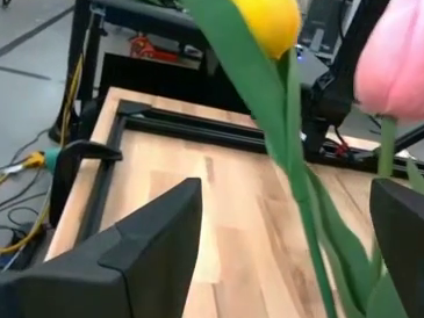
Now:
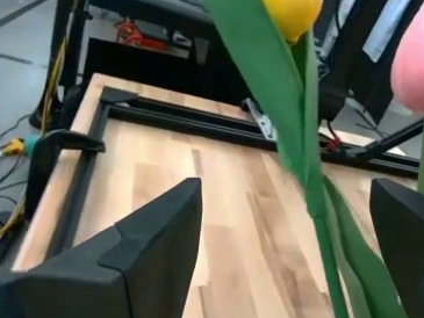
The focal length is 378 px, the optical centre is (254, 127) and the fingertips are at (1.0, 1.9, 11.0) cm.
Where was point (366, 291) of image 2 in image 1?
[346, 272]
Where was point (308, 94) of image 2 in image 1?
[289, 102]
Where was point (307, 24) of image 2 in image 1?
[287, 45]
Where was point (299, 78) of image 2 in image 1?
[282, 88]
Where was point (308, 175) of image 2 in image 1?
[291, 169]
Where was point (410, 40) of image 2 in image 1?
[366, 55]
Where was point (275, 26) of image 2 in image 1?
[260, 47]
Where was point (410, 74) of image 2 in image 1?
[366, 83]
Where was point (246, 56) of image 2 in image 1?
[238, 72]
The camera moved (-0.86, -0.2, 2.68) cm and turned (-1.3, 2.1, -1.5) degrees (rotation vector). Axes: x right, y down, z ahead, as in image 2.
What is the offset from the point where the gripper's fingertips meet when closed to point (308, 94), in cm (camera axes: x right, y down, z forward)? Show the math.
Same point in image 1: (289, 102)
Lens distortion: small
With the camera's turn undone = (289, 102) rotated by (1.3, -2.1, 1.5) degrees = (276, 94)
Disparity in x = 276 - 308 = -32 px
Pixels from centre = 276 - 254 = 22 px
Depth = (focal length * move right - pixels from centre * move ahead) / disparity = (378 * (-0.86) - 22 * 2.68) / (-32) = (-325.08 - 58.96) / (-32) = -384.04 / (-32) = 12.0 cm
Right of the camera = (x - centre x) * depth / focal length = (308 - 254) * 12.0 / 378 = 1.7 cm
Down from the camera = (y - centre y) * depth / focal length = (94 - 127) * 12.0 / 378 = -1.0 cm
From the fingertips = (right, down, depth) - fingertips = (1.7, -1.0, 12.0) - (1.0, 1.9, 11.0) = (0.7, -2.9, 1.0) cm
Between the fingers? no
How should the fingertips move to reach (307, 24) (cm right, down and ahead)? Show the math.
Same point in image 1: (287, 45)
Lens distortion: small
With the camera's turn undone = (287, 45) rotated by (1.3, -2.1, 1.5) degrees = (275, 37)
Disparity in x = 275 - 307 = -32 px
Pixels from centre = 275 - 254 = 21 px
Depth = (focal length * move right - pixels from centre * move ahead) / disparity = (378 * (-0.86) - 21 * 2.68) / (-32) = (-325.08 - 56.28) / (-32) = -381.36 / (-32) = 11.9 cm
Right of the camera = (x - centre x) * depth / focal length = (307 - 254) * 11.9 / 378 = 1.7 cm
Down from the camera = (y - centre y) * depth / focal length = (24 - 127) * 11.9 / 378 = -3.2 cm
From the fingertips = (right, down, depth) - fingertips = (1.7, -3.2, 11.9) - (1.0, 1.9, 11.0) = (0.7, -5.1, 0.9) cm
Between the fingers? no
